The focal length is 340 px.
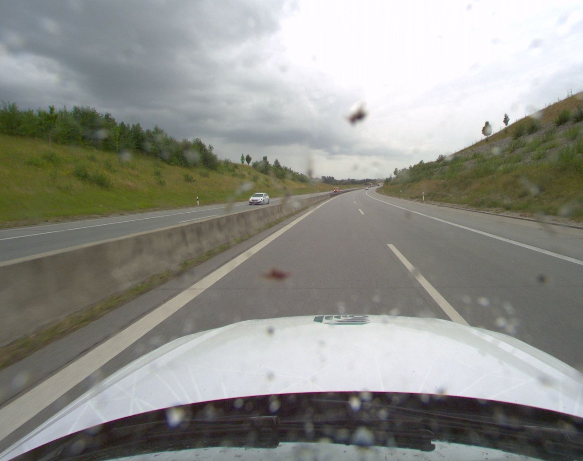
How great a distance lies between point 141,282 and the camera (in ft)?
19.6

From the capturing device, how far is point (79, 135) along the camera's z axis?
45428 mm

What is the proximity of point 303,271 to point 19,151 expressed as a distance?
36289 millimetres

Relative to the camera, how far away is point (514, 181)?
23.8 m

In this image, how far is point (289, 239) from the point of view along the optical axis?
10.8m

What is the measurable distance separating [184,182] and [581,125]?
50.1 meters

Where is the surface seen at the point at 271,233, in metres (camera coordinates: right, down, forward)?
(-0.61, 0.06, 12.23)

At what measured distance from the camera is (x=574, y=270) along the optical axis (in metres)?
5.59

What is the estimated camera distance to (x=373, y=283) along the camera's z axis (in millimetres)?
5435

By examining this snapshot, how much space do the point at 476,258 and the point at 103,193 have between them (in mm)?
32837

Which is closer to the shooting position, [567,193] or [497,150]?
[567,193]

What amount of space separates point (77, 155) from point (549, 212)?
1829 inches

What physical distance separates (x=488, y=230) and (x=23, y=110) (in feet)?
163

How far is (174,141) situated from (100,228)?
206 feet

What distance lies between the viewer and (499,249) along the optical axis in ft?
25.8

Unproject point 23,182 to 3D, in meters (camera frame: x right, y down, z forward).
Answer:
(-19.17, -3.66, 27.13)

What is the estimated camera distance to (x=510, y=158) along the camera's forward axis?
111ft

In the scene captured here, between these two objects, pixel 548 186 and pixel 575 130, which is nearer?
pixel 548 186

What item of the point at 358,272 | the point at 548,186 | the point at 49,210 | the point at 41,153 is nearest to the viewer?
the point at 358,272

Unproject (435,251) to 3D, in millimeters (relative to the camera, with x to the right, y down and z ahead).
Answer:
(3535, 517, 7867)

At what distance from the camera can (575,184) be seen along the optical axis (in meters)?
16.5

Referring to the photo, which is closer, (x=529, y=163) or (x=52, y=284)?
(x=52, y=284)

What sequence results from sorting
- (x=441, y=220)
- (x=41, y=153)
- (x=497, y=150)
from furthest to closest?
(x=497, y=150) > (x=41, y=153) > (x=441, y=220)
